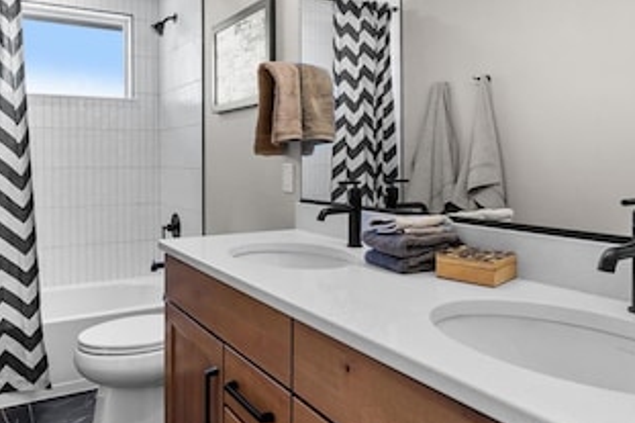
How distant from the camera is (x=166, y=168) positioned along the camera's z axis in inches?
129

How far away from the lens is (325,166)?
6.10 ft

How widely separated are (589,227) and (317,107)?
98 cm

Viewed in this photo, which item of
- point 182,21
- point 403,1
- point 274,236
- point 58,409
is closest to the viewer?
point 403,1

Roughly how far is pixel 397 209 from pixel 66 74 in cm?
244

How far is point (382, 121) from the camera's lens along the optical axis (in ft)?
5.33

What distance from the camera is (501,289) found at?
3.83ft

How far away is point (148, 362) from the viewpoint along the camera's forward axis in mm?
1984

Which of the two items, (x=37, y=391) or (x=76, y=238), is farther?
(x=76, y=238)

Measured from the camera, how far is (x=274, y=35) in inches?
81.9

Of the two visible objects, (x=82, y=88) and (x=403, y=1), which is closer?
(x=403, y=1)

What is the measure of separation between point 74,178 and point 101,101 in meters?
0.51

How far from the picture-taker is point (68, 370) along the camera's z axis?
261cm

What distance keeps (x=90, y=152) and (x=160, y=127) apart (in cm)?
47

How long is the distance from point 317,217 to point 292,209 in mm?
209

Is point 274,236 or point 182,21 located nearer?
point 274,236

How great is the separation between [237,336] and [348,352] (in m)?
0.42

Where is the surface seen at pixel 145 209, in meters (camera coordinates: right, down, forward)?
(-1.14, -0.02, 3.32)

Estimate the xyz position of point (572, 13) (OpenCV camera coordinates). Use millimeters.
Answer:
(502, -403, 1107)

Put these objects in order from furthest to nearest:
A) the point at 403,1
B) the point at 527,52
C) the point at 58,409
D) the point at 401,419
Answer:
the point at 58,409
the point at 403,1
the point at 527,52
the point at 401,419

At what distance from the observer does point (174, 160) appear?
10.3ft

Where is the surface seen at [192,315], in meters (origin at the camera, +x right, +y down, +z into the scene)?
(-0.36, 0.29, 1.48)

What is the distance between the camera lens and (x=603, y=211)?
3.67ft
